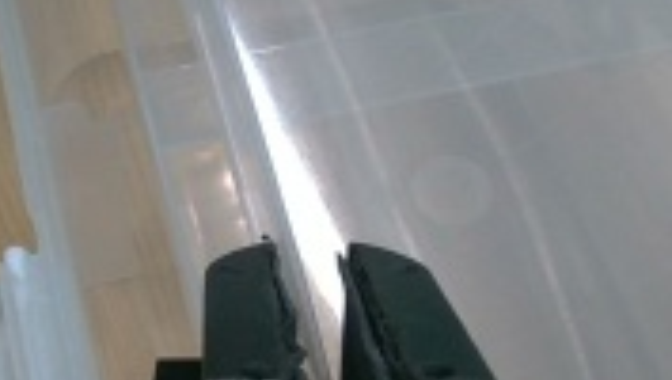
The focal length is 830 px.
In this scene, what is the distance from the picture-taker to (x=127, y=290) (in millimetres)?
267

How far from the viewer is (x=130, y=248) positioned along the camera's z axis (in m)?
0.274

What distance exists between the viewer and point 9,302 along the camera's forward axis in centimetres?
16.1

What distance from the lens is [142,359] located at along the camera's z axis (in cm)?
25.7
